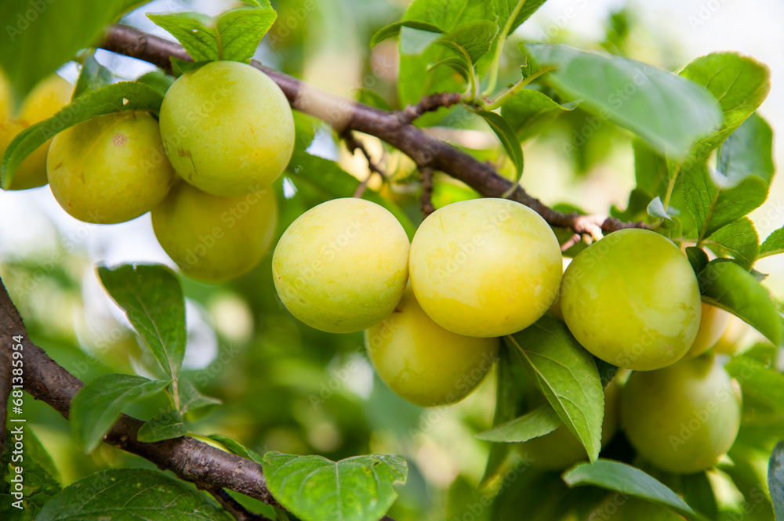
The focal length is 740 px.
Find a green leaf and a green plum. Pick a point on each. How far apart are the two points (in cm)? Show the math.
Green leaf: pixel (632, 95), depth ≈ 15.3 cm
Green plum: pixel (484, 267), depth ≈ 19.6 cm
Difference in the image plane ≈ 4.4 cm
Depth difference = 19.6 − 15.3 = 4.3 cm
Total distance = √(difference in the image plane² + depth difference²) = √(4.4² + 4.3²) = 6.2 cm
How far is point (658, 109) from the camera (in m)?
0.15
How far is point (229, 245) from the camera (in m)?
0.25
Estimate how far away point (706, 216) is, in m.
0.21
